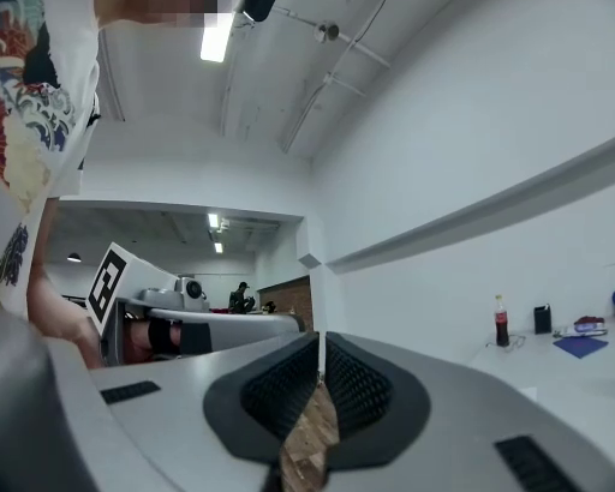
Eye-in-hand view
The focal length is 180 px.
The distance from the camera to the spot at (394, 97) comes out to one hundred twenty-four centimetres.
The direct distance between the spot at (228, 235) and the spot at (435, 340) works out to five hundred seventy-eight centimetres.
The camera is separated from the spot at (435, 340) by one hundred five centimetres.
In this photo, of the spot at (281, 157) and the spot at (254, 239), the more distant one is the spot at (254, 239).
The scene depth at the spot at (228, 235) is five hundred fifty-nine centimetres.
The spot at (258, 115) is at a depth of two hundred fourteen centimetres.
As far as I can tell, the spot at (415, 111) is one hundred eight centimetres from the camera.
